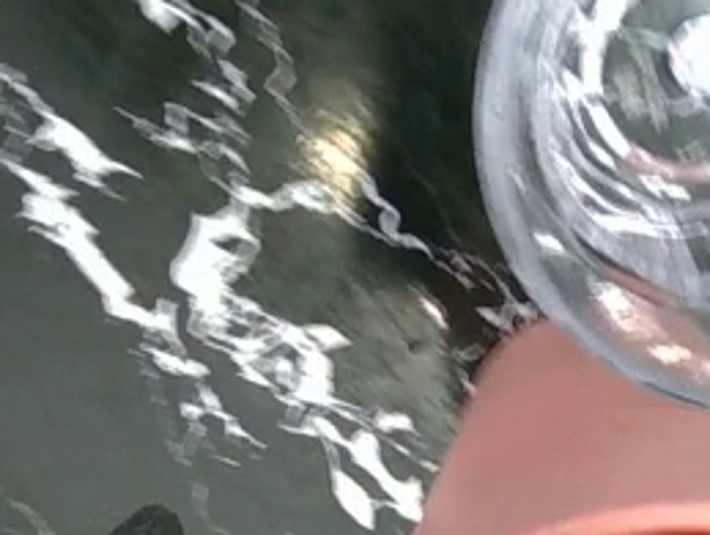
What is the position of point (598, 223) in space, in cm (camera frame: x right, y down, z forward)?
(5.3, -0.9, 23.3)

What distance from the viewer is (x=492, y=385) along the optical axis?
21.8 centimetres

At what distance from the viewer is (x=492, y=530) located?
0.126 meters

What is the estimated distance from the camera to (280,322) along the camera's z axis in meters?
0.251

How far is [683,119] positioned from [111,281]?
0.439ft

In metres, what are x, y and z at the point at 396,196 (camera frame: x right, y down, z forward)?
(0.009, -0.015, 0.241)

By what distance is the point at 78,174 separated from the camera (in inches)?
9.80

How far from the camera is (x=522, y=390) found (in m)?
0.195

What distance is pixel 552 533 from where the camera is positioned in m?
0.117

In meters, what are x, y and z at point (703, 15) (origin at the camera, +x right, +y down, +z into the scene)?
(0.071, -0.051, 0.223)

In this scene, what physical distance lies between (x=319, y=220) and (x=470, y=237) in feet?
0.112

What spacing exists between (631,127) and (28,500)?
0.572 ft

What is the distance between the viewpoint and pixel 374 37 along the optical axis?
233 mm

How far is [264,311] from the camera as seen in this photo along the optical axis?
0.824 ft

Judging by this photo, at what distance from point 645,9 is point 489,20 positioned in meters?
0.032

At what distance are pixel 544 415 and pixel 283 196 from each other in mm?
97

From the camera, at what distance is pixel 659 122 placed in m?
0.229

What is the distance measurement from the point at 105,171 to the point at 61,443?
0.233 feet
